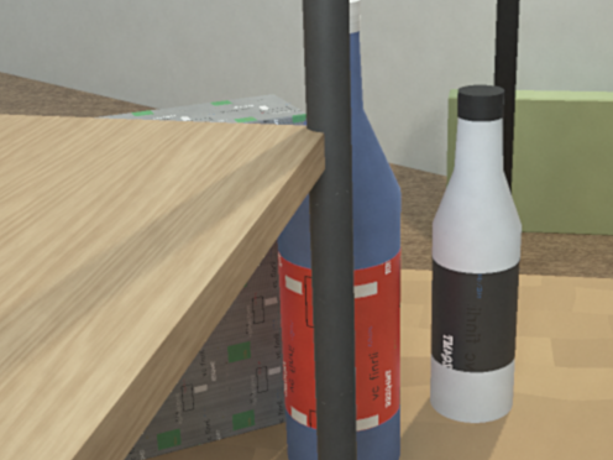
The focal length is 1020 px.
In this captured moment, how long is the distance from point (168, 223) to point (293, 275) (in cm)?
29.2

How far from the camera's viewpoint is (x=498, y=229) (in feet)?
2.19

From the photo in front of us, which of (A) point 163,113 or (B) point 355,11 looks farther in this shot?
(A) point 163,113

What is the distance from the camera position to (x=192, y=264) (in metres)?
0.29

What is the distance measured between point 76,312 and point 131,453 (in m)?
0.44

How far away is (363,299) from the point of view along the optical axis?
0.61 m

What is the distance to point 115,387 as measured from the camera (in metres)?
0.23

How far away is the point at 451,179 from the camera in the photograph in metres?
0.68

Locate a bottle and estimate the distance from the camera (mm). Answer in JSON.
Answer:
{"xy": [475, 270], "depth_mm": 674}

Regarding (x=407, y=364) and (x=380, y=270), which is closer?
(x=380, y=270)

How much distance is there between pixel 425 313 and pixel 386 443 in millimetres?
238

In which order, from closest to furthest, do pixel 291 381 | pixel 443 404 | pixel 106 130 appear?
pixel 106 130
pixel 291 381
pixel 443 404

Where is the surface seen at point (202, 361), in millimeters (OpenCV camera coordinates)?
(-69, 87, 682)

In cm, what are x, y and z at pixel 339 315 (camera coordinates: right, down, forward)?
(1.4, 3.7, 44.5)

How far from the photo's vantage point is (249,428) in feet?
2.35

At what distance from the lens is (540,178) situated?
8.680 ft

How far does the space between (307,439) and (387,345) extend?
8.2 cm

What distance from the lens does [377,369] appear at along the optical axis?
0.63 metres
